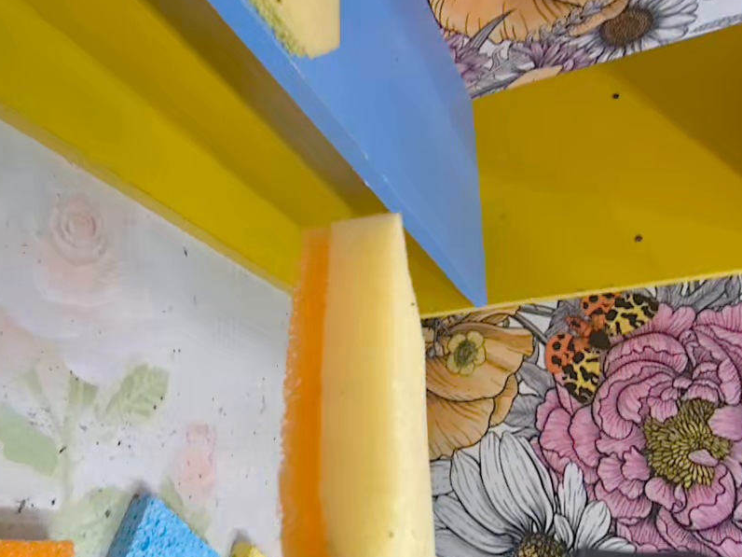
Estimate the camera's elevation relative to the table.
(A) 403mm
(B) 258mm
(B) 258mm

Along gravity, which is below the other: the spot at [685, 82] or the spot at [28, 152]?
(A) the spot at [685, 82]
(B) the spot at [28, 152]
(B) the spot at [28, 152]

